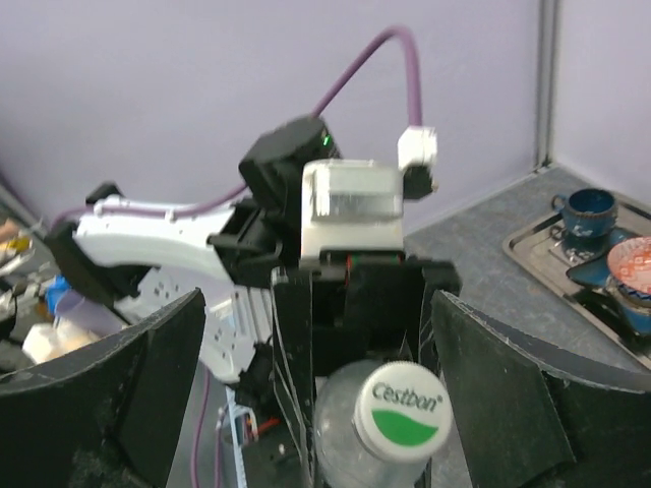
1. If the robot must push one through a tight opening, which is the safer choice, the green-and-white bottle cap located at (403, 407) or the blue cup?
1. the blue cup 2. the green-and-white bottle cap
2.
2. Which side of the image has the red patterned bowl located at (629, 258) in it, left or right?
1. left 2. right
2.
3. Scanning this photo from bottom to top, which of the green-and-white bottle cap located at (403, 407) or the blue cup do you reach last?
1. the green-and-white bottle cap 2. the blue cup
2.
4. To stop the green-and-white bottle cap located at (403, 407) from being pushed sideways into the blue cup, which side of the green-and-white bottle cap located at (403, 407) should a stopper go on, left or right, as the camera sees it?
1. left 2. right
2.
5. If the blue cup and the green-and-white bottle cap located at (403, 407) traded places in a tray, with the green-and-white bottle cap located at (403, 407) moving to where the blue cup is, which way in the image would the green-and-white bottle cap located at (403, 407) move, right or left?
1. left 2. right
2.
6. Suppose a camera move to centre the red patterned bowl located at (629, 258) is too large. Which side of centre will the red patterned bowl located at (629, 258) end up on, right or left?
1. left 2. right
1.
